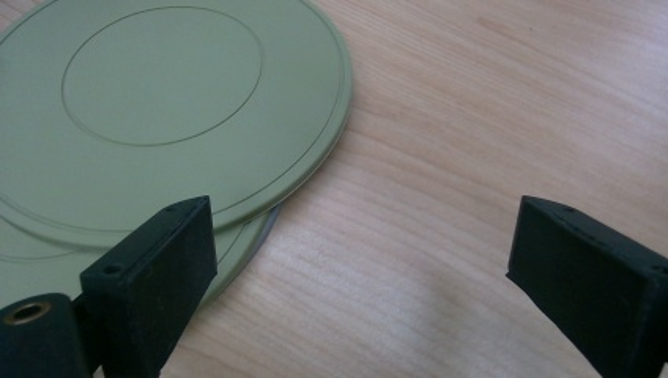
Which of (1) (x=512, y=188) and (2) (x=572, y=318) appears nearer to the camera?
(2) (x=572, y=318)

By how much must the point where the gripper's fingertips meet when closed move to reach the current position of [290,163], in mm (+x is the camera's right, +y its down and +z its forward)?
(-25, -16, 21)

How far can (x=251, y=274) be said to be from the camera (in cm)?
12.5

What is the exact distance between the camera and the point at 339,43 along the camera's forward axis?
0.164 m

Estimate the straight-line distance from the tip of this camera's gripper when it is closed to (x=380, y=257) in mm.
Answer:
27

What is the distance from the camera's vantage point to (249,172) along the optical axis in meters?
0.130

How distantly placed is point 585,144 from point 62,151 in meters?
0.220

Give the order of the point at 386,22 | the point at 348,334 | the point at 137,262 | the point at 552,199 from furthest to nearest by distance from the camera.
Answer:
the point at 386,22
the point at 552,199
the point at 348,334
the point at 137,262

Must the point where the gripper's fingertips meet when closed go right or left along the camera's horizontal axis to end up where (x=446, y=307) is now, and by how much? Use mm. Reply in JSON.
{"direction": "right", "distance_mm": 32}

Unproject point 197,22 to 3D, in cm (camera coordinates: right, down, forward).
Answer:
(-6.6, -8.0, 16.4)

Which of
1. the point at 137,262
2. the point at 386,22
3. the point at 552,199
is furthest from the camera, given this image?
the point at 386,22

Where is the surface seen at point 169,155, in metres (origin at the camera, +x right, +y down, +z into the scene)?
(-0.063, -0.013, 0.131)

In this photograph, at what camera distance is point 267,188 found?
128 mm

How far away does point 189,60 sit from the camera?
0.153 meters

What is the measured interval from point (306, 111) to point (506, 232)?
95mm

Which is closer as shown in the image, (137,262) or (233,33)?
(137,262)

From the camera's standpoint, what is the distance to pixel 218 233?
0.398 feet

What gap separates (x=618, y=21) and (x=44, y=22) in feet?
0.991

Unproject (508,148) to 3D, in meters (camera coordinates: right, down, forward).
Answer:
(0.079, -0.018, 0.154)

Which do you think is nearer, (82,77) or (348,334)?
(348,334)

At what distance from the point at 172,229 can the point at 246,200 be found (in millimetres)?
54

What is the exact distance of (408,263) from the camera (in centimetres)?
12.9

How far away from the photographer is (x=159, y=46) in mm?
156

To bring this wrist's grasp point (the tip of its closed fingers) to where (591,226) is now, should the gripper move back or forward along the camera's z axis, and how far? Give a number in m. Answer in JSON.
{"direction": "back", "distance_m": 0.040}

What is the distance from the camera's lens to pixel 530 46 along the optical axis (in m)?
0.185

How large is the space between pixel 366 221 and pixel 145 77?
11.2 cm

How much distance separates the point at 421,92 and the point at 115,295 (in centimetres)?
15.1
